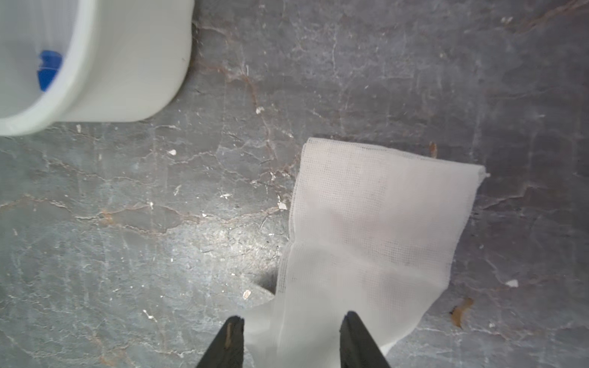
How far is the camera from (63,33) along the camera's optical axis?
0.156 m

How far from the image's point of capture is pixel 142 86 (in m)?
0.111

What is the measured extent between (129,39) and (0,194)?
0.198 meters

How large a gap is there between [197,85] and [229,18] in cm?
3.6

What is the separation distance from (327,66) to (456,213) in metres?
0.089

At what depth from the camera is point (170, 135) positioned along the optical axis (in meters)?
0.149

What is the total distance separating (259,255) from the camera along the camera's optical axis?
0.144 meters

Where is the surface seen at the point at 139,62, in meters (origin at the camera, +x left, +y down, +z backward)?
(0.062, -0.045, -0.101)

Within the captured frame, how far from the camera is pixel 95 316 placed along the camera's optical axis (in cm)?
17.8

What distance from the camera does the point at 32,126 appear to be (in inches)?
3.39

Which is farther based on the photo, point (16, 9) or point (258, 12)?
point (16, 9)

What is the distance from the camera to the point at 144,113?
132 mm

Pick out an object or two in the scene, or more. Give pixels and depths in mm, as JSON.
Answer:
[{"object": "white gauze cloth", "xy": [374, 223], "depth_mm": 126}]

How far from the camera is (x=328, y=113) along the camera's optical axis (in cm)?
12.8

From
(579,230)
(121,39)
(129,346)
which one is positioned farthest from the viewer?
(129,346)

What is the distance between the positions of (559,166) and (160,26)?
176 millimetres

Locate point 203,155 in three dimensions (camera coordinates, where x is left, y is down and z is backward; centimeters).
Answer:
(5.2, -1.5, -14.5)
